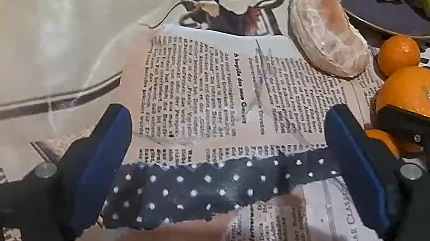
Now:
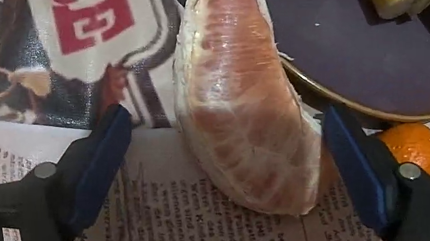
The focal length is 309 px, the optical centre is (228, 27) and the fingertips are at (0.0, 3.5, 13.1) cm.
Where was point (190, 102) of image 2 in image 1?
[299, 9]
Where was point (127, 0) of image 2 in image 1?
out of view
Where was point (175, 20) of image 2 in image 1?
out of view
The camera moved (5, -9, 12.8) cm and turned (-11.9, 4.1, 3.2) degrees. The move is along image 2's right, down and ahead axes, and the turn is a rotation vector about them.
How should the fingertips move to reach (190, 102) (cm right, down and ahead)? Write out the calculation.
Same point in image 1: (299, 9)
Lens distortion: small
With the camera's turn undone = (299, 9) rotated by (11.9, -4.1, -3.2) degrees = (275, -60)
Parallax in y = -60 - 102 = -162 px
Pixels from centre = -60 - 27 = -87 px
Depth = (focal length · move down - pixels from centre · move ahead) / parallax = (309 · (-9) - (-87) · 12.8) / (-162) = (-2781 - (-1113.6)) / (-162) = -1667.4 / (-162) = 10.3 cm
Right of the camera = (x - centre x) · depth / focal length = (190 - 228) · 10.3 / 309 = -1.3 cm
Down from the camera = (y - centre y) · depth / focal length = (102 - 27) · 10.3 / 309 = 2.5 cm
Offset = (right, down, depth) - fingertips = (-1.3, 2.5, 10.3) - (0.0, 3.5, 13.1) = (-1.3, -1.0, -2.8) cm
Would the fingertips close on that exact spot? maybe
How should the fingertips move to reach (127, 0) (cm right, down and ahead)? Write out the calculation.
Same point in image 1: out of view, so can't triangulate
Depth ≈ 14.1 cm
Right of the camera ≈ -4.8 cm
Down from the camera ≈ -1.3 cm
Offset = (right, down, depth) - fingertips = (-4.8, -1.3, 14.1) - (0.0, 3.5, 13.1) = (-4.8, -4.8, 1.0) cm
Would the fingertips close on that exact spot? no
